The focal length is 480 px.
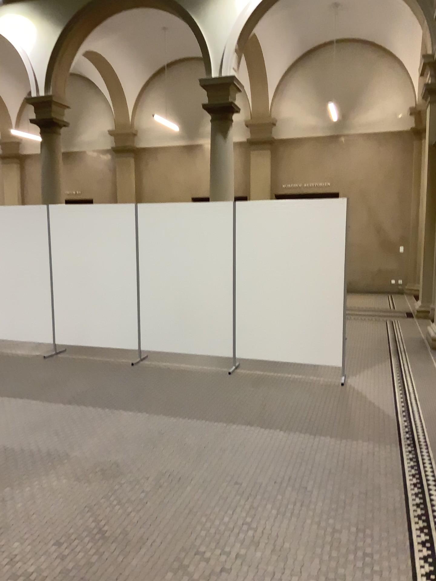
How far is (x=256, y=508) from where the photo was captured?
9.08ft

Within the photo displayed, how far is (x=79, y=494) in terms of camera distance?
2.92m

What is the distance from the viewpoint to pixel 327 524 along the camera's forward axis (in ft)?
8.54

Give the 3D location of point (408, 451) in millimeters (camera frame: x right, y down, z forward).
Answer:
(1372, 1200, 3469)

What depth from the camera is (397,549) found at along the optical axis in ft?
7.86

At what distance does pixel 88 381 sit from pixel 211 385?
48.3 inches

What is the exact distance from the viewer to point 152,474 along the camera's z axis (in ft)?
10.4

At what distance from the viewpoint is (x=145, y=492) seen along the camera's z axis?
2.94 meters

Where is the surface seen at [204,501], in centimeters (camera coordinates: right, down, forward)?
(-7, 128, 285)

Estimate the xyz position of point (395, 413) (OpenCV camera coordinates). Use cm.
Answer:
(151, 110, 412)

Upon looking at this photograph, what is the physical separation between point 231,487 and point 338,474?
720 millimetres

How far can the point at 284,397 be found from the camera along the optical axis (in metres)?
4.50

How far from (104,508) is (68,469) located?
1.85 ft

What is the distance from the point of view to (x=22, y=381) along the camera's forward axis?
15.8ft

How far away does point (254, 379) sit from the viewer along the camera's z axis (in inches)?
194
